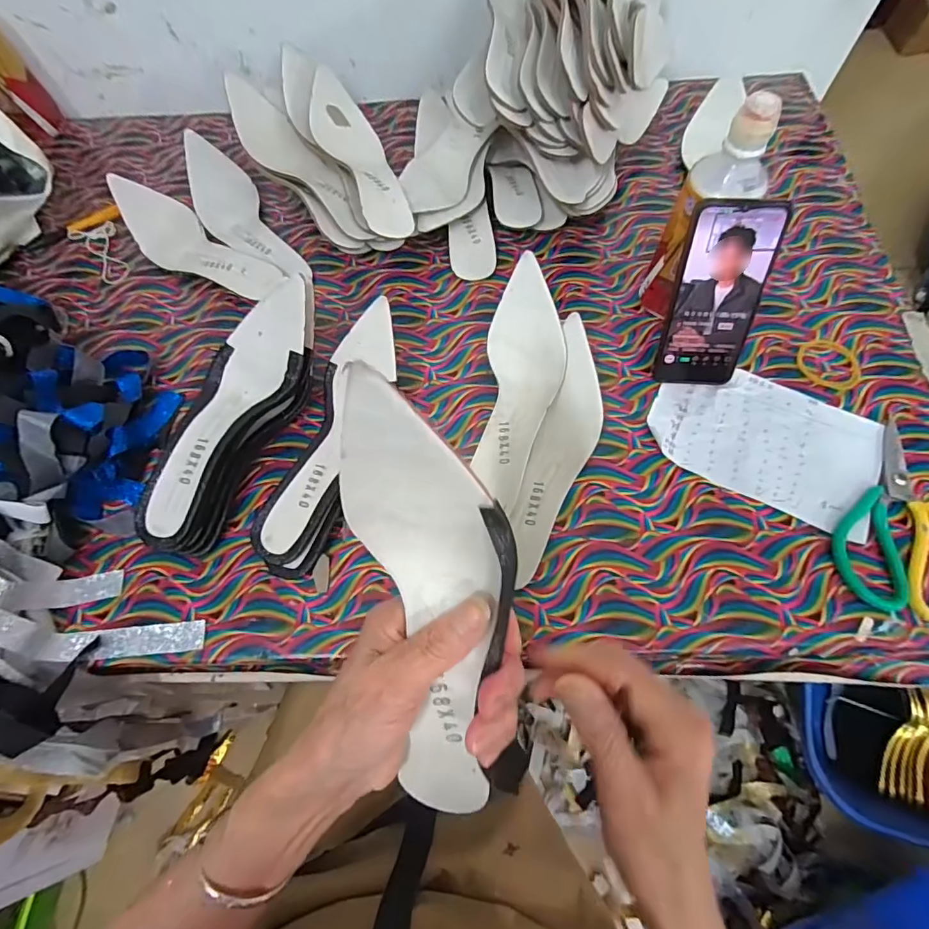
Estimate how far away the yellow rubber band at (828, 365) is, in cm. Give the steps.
Edges: (796, 365), (860, 366)
Actual size parallel to the image plane ≈ 6.4 cm
Apparent size = sqrt((860 - 796)^2 + (366 - 365)^2) = 64 px
Focal length ≈ 480 px
Distance = focal length * actual size / apparent size = 480 * 6.4 / 64 = 48.0 cm
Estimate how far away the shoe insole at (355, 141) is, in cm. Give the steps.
Edges: (314, 74), (412, 233)
Actual size parallel to the image plane ≈ 20.5 cm
Apparent size = sqrt((412 - 314)^2 + (233 - 74)^2) = 187 px
Distance = focal length * actual size / apparent size = 480 * 20.5 / 187 = 52.6 cm
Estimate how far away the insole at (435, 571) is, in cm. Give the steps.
Edges: (372, 369), (463, 813)
Actual size parallel to the image plane ≈ 22.2 cm
Apparent size = sqrt((463 - 372)^2 + (813 - 369)^2) = 453 px
Distance = focal length * actual size / apparent size = 480 * 22.2 / 453 = 23.5 cm
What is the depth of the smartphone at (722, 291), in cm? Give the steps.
Edges: (747, 200), (686, 384)
Actual size parallel to the image plane ≈ 17.4 cm
Apparent size = sqrt((747 - 686)^2 + (384 - 200)^2) = 194 px
Distance = focal length * actual size / apparent size = 480 * 17.4 / 194 = 43.1 cm
